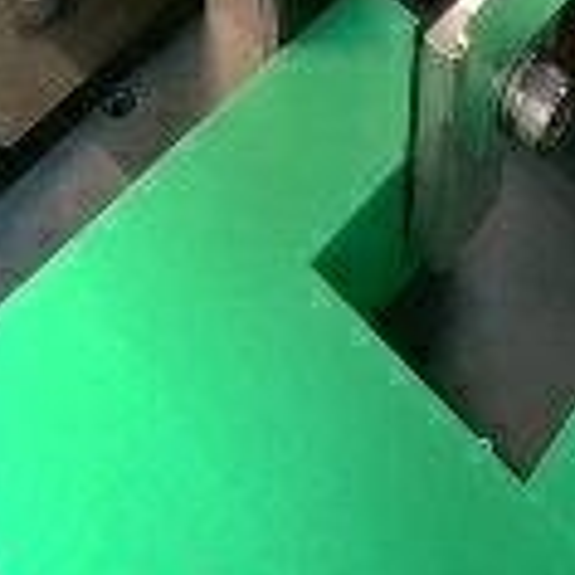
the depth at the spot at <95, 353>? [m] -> 0.117 metres
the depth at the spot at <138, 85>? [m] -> 0.179 metres
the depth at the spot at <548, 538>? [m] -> 0.098 metres
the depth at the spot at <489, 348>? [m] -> 0.145 metres
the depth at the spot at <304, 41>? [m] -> 0.146 metres
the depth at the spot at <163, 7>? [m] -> 0.181 metres
